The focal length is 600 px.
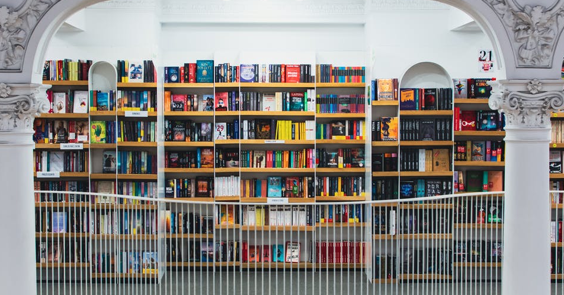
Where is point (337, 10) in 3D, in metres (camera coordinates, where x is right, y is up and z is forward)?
(0.68, 1.65, 7.29)

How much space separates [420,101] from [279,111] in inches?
62.6

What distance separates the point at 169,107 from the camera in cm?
695

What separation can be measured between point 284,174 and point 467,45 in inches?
104

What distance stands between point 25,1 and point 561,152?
5914 mm

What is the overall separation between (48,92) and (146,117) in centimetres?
115

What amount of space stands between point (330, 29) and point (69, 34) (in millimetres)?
3139

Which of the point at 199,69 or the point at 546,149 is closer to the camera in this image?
the point at 546,149

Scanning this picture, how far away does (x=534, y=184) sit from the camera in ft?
14.0

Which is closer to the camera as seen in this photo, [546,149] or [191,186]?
[546,149]

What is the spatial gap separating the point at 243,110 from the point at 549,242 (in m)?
3.73

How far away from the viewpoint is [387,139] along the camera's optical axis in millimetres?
6780

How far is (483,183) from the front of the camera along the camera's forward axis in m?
7.05

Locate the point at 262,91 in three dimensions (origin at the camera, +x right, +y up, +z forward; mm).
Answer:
(-238, 671, 7150)

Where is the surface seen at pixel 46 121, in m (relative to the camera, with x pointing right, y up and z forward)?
(-2.69, 0.29, 6.78)

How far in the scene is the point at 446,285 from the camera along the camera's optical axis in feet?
19.4

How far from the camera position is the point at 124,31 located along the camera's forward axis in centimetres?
701

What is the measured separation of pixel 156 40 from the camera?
7.07 m

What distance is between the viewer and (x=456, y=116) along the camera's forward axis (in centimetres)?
691

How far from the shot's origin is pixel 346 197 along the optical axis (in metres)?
7.00

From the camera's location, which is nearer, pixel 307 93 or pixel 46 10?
pixel 46 10
